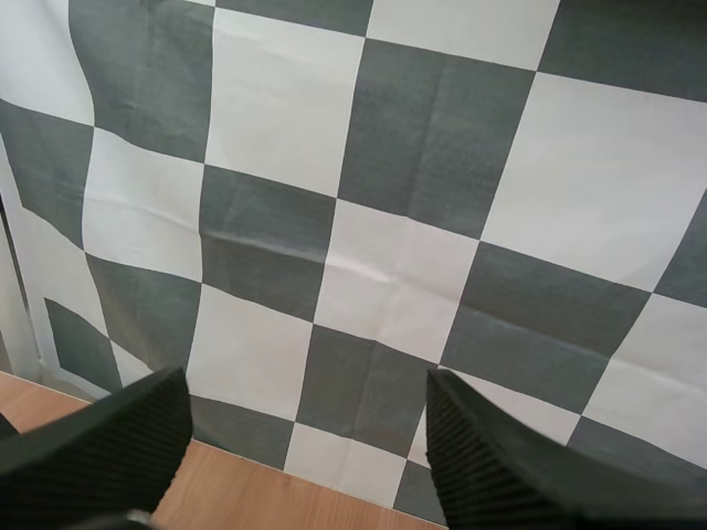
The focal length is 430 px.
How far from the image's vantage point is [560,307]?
420 mm

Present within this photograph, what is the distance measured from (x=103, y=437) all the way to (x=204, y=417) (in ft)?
1.90

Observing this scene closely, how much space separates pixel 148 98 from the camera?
1.532 ft

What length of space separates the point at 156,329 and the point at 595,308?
533 millimetres

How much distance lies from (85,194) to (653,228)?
0.62 meters

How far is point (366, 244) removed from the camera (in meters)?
0.47

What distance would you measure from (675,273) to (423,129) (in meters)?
0.26

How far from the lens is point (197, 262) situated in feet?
1.75

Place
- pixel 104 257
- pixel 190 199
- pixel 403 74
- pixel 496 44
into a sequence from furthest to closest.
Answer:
pixel 104 257 → pixel 190 199 → pixel 403 74 → pixel 496 44

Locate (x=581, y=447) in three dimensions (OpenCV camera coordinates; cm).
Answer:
(24.6, 19.4, 46.2)

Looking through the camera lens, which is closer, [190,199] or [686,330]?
[686,330]

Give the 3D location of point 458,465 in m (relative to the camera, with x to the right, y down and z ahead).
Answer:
(0.022, 0.041, 0.089)

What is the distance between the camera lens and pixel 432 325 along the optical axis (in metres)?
0.48

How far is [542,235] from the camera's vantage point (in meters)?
0.40

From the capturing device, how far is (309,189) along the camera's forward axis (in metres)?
0.46

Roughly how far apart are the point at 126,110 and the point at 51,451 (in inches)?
19.92

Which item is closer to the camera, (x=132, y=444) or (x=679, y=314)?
(x=132, y=444)

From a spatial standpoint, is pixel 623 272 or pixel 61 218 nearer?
pixel 623 272

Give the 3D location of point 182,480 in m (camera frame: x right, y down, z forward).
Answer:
(-0.227, 0.278, 0.557)

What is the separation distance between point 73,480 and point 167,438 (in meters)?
0.03

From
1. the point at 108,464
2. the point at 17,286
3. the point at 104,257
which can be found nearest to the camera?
the point at 108,464

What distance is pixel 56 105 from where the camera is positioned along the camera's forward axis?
0.50 meters

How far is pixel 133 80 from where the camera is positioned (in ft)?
1.52
